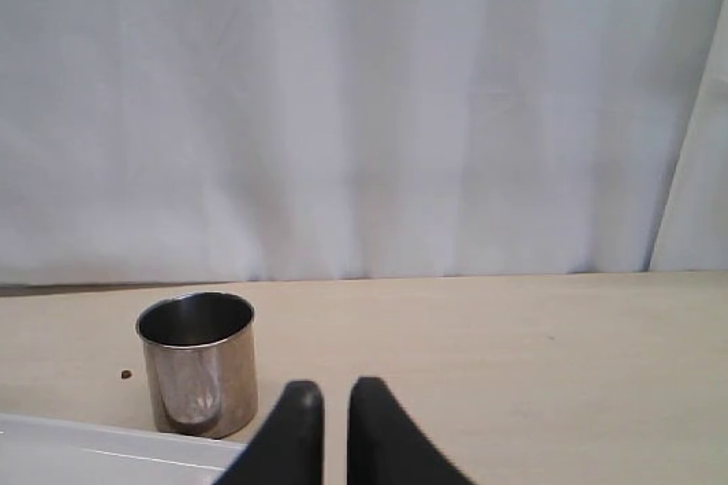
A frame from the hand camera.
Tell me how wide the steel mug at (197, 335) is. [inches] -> The steel mug at (197, 335): about 2.9in.
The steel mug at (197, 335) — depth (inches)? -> It's 20.6in away.
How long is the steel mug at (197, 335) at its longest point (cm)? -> It comes to about 10.9cm.
